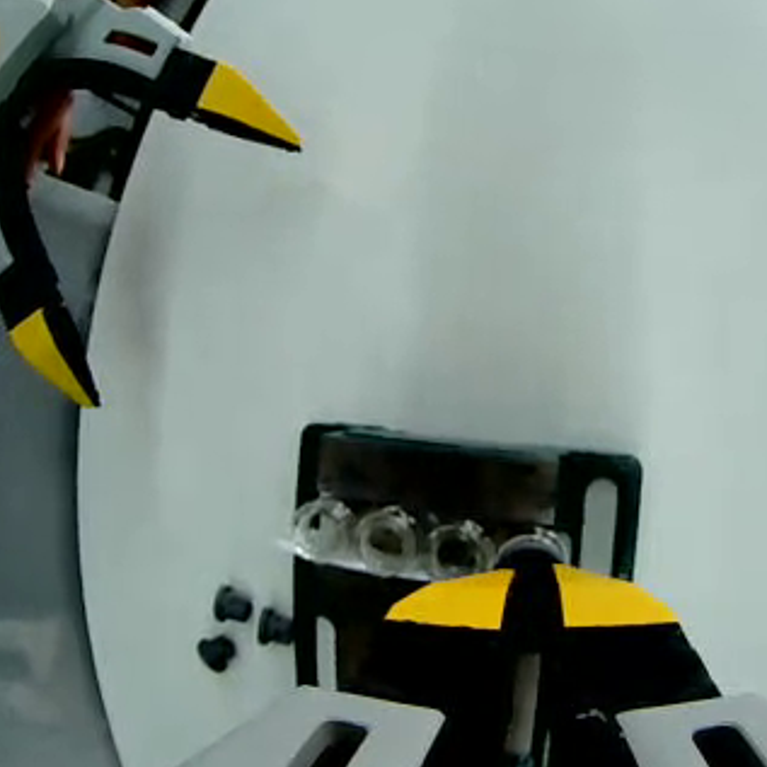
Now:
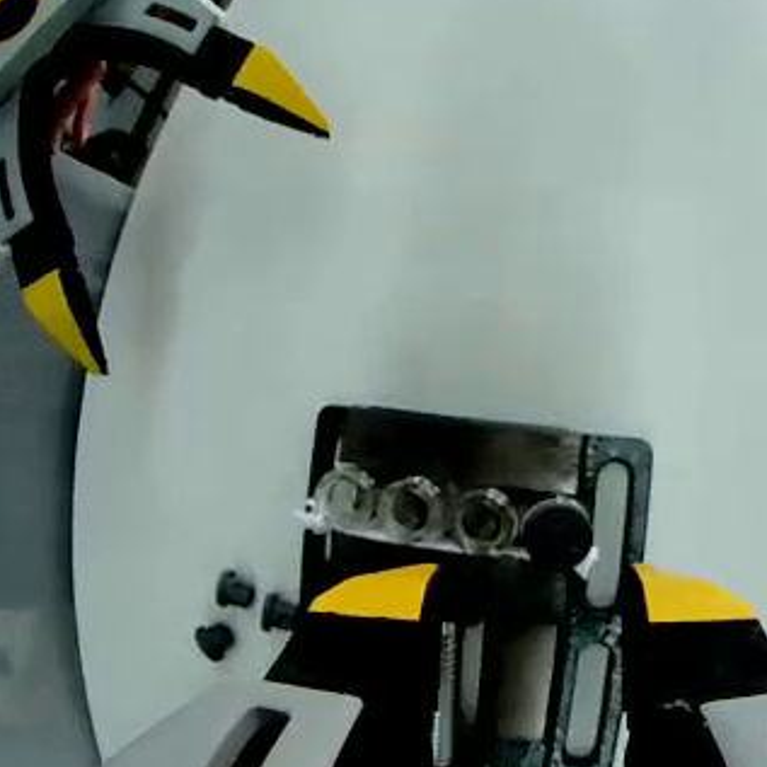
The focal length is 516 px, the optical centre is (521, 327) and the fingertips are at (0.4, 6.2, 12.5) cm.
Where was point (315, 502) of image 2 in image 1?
[297, 531]
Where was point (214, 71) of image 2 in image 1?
[177, 94]
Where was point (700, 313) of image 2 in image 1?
[699, 313]
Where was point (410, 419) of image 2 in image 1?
[386, 446]
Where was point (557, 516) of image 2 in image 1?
[528, 555]
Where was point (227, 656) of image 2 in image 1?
[230, 667]
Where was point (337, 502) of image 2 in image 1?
[319, 530]
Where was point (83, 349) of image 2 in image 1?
[74, 384]
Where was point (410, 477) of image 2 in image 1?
[385, 508]
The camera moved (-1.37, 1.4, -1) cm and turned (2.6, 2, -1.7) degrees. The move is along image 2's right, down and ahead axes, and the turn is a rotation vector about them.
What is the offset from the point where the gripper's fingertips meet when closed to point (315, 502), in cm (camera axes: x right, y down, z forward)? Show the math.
In image 1: (297, 531)
Lens distortion: too large to triangulate
Depth: about 15.7 cm
Right of the camera: about -6.9 cm
Down from the camera: about 5.9 cm
From the fingertips = (right, down, depth) - fingertips = (-6.9, 5.9, 15.7) - (0.4, 6.2, 12.5) = (-7.3, -0.3, 3.2) cm
Between the fingers? no
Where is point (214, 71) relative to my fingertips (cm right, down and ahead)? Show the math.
In image 1: (177, 94)
Lens distortion: too large to triangulate
Depth: about 16.2 cm
Right of the camera: about -12.4 cm
Down from the camera: about -10.4 cm
From the fingertips = (right, down, depth) - fingertips = (-12.4, -10.4, 16.2) - (0.4, 6.2, 12.5) = (-12.8, -16.6, 3.7) cm
Between the fingers? no
